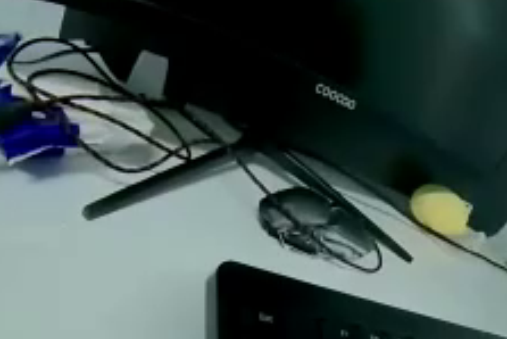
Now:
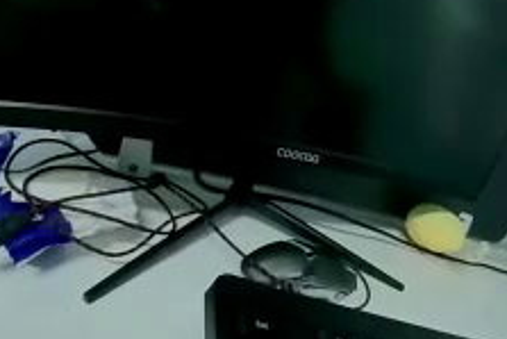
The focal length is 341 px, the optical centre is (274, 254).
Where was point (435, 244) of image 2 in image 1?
[439, 226]
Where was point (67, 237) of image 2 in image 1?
[73, 139]
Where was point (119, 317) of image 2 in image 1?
[123, 241]
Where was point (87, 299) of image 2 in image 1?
[88, 215]
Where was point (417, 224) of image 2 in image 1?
[423, 202]
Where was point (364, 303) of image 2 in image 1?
[376, 272]
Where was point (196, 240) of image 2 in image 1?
[210, 174]
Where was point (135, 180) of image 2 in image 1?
[147, 102]
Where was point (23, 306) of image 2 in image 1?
[12, 215]
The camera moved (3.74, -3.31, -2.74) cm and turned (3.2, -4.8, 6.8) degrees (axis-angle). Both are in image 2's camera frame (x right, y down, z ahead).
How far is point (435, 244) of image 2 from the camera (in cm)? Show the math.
Same point in image 1: (439, 226)
Lens distortion: too large to triangulate
Depth by eye ≈ 48.4 cm
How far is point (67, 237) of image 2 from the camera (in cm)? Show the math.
Same point in image 1: (73, 139)
Lens distortion: too large to triangulate
Depth by eye ≈ 23.3 cm
